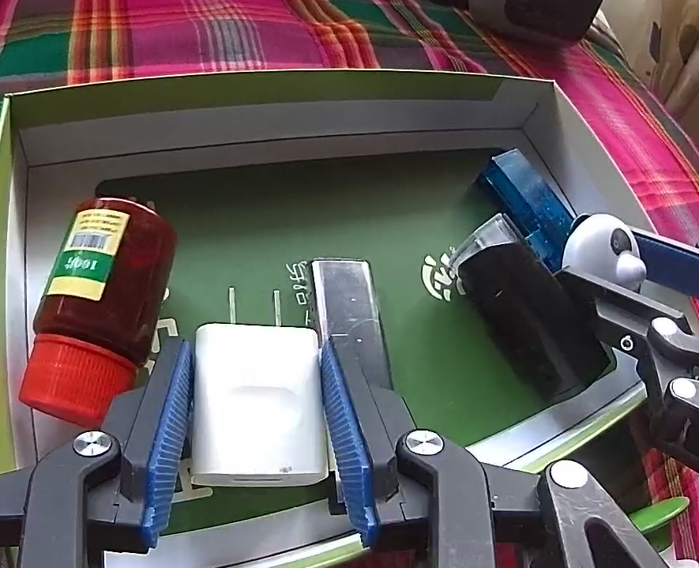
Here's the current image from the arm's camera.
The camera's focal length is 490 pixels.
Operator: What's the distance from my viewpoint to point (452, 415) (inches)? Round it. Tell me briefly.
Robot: Close to 6 inches.
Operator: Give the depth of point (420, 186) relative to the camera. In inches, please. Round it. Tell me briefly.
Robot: Depth: 8 inches.
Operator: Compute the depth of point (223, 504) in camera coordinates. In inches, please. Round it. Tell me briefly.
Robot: 5 inches.
